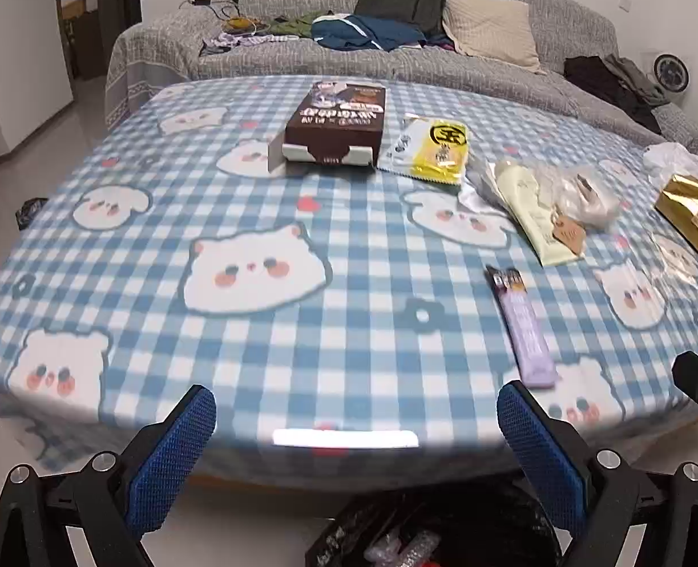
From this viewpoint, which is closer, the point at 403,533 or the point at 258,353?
the point at 258,353

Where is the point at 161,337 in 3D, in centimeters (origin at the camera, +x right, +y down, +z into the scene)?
(-12.0, 3.3, 19.9)

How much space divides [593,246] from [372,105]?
273 millimetres

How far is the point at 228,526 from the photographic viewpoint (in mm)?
477

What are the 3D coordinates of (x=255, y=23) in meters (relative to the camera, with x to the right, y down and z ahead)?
(-0.385, -1.074, 1.117)

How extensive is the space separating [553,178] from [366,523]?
0.41 meters

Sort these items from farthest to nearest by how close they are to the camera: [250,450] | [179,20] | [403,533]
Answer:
[179,20] → [403,533] → [250,450]

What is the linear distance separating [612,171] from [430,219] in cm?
40.9

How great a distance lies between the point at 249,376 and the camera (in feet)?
0.62

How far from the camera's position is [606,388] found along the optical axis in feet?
0.63

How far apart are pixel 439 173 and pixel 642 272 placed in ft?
0.81

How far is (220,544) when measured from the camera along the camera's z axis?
452mm

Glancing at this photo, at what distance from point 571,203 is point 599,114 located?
1.06 metres

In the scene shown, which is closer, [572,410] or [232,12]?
[572,410]

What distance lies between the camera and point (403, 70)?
2.952 ft

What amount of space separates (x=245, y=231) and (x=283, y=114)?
0.24 metres

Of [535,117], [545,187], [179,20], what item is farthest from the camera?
[179,20]

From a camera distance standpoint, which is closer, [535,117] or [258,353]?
[258,353]

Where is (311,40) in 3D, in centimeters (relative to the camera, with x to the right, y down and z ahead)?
(-13.5, -85.5, 101.5)

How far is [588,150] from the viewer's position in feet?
1.56

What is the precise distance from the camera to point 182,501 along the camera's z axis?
19.43 inches

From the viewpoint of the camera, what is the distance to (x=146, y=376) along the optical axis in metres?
0.18

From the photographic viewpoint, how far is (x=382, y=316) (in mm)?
222
